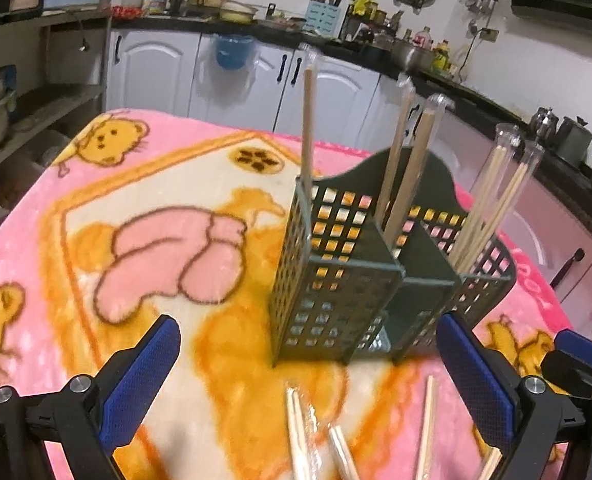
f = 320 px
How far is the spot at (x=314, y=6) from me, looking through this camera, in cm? 145.4 centimeters.
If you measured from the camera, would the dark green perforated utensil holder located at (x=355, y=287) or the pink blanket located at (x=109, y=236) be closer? The dark green perforated utensil holder.
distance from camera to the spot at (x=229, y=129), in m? 0.573 meters.
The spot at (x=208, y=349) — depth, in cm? 22.5 centimeters.
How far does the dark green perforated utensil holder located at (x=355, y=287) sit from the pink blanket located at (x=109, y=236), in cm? 25.0 centimeters.
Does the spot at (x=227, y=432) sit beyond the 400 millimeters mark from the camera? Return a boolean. False
